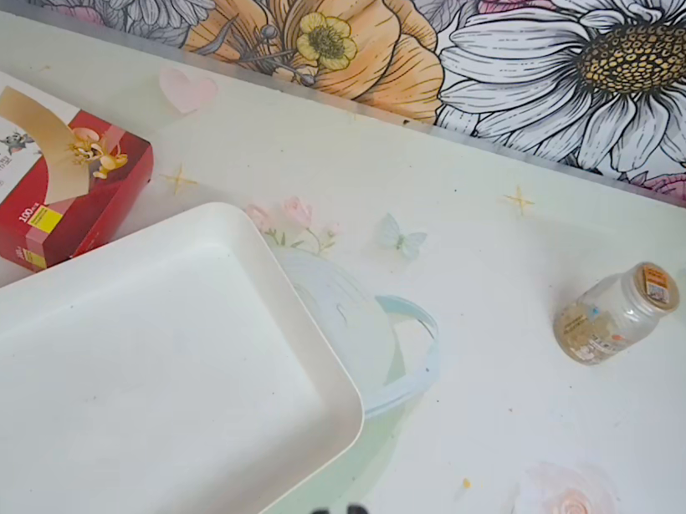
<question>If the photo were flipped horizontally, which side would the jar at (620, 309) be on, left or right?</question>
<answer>left</answer>
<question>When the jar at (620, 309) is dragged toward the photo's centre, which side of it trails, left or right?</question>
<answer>right</answer>
